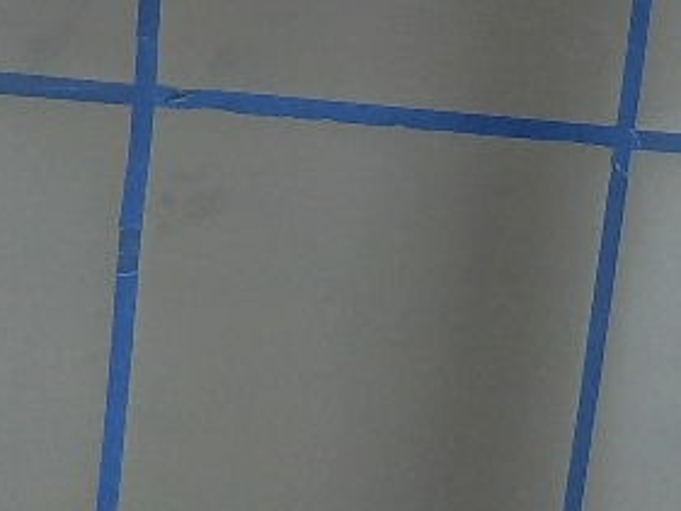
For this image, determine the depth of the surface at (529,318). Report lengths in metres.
Roughly 0.557 m

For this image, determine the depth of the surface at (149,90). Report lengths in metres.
Roughly 0.500 m

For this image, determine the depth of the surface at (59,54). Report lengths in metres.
Roughly 0.489 m

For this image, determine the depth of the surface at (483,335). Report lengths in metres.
Roughly 0.554 m

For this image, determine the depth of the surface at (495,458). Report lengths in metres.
Roughly 0.566 m

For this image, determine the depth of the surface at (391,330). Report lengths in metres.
Roughly 0.543 m

